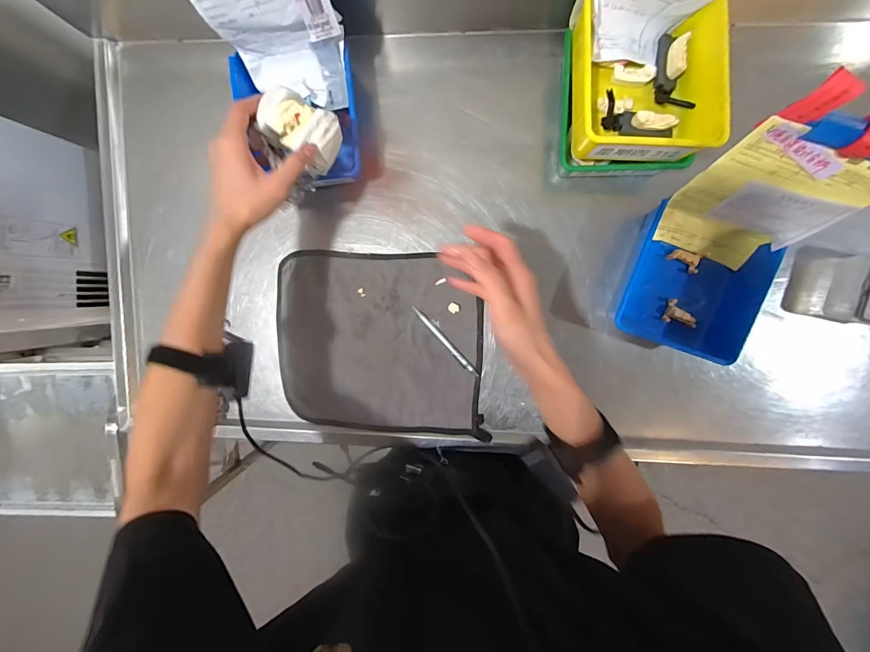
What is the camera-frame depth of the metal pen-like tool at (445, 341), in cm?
55.4
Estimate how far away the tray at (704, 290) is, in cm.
50.0
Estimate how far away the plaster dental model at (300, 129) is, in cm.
42.7
